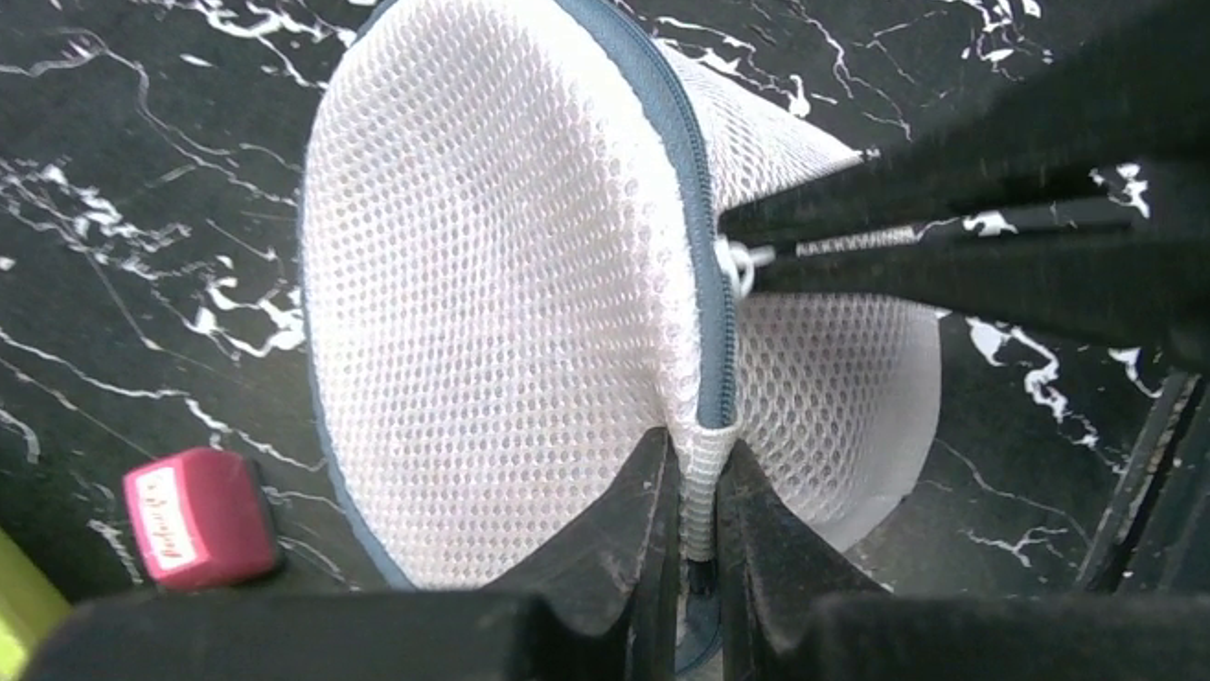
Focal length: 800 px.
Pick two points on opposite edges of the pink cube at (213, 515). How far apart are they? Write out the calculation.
Physical size ≈ 4.2 cm
Edge pixels: (138, 541), (260, 500)
Size in pixels = √((260 - 138)² + (541 - 500)²) = 129 px
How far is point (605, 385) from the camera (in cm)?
15.7
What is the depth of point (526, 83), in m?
0.148
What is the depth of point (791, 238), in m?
0.130
